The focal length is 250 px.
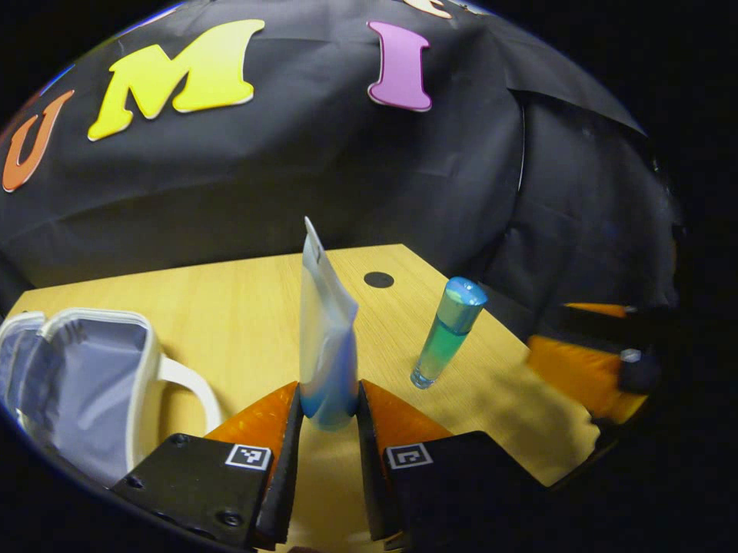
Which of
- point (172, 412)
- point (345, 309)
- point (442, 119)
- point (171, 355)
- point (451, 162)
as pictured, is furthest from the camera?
point (451, 162)

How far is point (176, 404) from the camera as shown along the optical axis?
6.34 inches

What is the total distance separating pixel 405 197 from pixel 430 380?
17.80 inches

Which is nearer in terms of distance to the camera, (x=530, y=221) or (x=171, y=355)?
(x=171, y=355)

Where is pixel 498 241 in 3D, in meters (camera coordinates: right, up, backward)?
(0.418, 0.126, -0.706)

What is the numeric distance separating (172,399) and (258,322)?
0.557ft

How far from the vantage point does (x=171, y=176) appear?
0.963 ft

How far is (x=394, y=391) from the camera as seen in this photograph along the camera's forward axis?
23.7 centimetres

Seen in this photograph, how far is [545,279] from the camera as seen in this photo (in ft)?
2.005

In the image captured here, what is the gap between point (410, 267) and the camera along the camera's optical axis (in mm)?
500

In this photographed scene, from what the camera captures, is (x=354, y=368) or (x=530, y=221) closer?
(x=354, y=368)

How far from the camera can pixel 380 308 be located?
370 millimetres

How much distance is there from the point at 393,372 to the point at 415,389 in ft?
0.113

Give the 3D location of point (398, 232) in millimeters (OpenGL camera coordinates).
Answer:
(74, 122, -589)

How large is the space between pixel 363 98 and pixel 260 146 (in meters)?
0.232

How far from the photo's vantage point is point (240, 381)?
0.713ft

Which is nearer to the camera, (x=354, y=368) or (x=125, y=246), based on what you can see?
(x=354, y=368)

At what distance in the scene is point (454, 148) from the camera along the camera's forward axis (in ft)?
1.685

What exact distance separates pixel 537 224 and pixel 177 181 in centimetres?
84.5

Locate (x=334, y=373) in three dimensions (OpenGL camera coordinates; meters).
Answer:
(-0.014, -0.047, -0.097)

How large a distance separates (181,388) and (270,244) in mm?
363

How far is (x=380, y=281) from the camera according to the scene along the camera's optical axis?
43.9cm

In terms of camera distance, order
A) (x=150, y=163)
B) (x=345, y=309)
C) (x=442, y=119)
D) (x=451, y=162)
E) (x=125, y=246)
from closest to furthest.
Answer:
(x=345, y=309), (x=150, y=163), (x=125, y=246), (x=442, y=119), (x=451, y=162)
